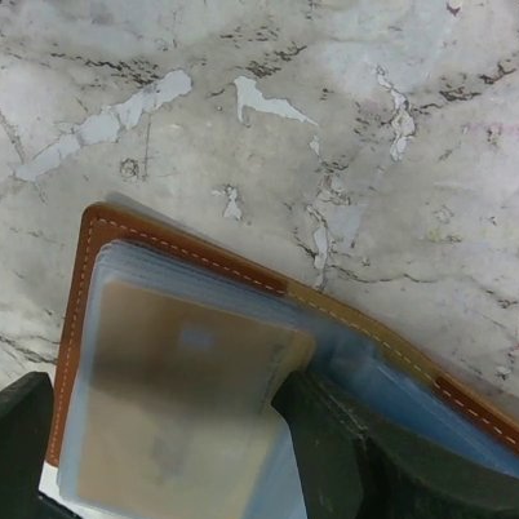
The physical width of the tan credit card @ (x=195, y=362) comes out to 5 cm.
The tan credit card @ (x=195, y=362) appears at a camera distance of 15 cm.
